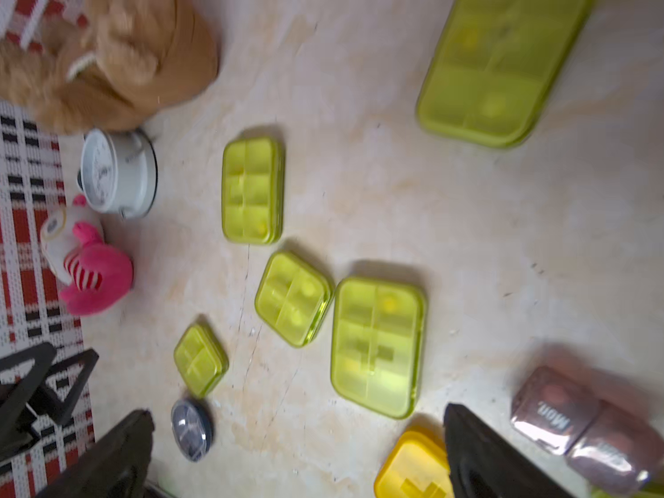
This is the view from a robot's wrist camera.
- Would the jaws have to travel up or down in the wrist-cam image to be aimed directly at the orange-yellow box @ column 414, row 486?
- Down
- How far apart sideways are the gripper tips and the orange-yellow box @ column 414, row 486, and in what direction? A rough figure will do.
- 89 mm to the right
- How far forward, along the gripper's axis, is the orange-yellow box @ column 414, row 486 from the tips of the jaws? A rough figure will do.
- 68 mm
